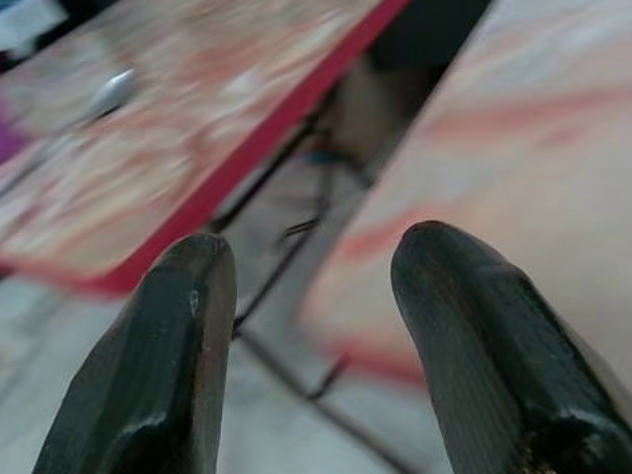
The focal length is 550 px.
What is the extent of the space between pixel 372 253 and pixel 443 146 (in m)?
0.062

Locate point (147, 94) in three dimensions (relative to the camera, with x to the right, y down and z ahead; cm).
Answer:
(-14.1, -12.0, 44.3)

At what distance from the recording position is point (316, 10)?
17.77 inches

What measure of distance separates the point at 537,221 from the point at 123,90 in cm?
41.3

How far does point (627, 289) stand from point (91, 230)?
0.791 feet

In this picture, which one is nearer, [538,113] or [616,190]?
[616,190]

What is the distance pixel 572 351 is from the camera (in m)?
0.067

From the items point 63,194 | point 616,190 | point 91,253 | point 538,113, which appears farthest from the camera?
point 63,194

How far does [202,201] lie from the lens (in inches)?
11.39

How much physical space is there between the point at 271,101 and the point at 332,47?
0.232 feet

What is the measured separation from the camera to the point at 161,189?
0.948 ft

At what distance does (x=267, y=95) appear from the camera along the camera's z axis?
1.118 feet

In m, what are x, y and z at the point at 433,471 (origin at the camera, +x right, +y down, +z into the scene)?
(0.182, 0.367, 0.874)

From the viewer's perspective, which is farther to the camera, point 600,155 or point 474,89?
point 474,89

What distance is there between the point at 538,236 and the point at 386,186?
0.066 meters

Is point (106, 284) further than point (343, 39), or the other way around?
point (343, 39)

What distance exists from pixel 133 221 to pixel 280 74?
153 millimetres

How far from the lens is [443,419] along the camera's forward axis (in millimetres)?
83

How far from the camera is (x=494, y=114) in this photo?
222mm

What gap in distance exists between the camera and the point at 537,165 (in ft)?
0.613

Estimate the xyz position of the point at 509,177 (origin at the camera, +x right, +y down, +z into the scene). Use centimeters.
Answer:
(6.6, -2.0, 18.7)

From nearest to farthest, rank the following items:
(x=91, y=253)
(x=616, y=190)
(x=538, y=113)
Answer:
1. (x=616, y=190)
2. (x=538, y=113)
3. (x=91, y=253)

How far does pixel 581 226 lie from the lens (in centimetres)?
15.7
